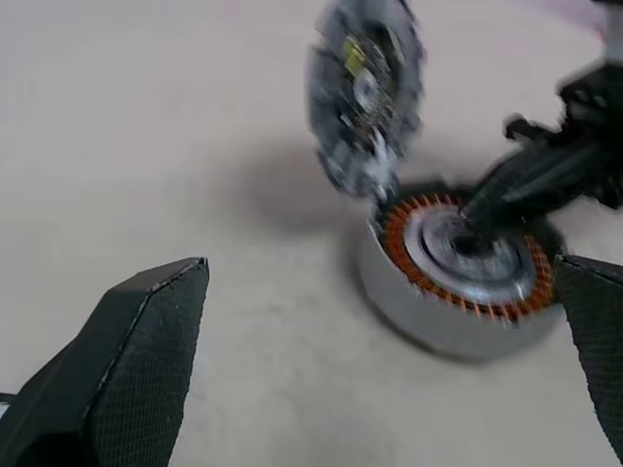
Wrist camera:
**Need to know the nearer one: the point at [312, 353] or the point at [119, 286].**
Out of the point at [312, 353] and the point at [119, 286], closest to the camera is the point at [119, 286].

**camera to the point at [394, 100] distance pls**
Relative to the camera, the point at [394, 100] sits at a depth of 216 millimetres.

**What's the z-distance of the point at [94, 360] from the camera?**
The camera sees the point at [94, 360] at a depth of 64 millimetres.

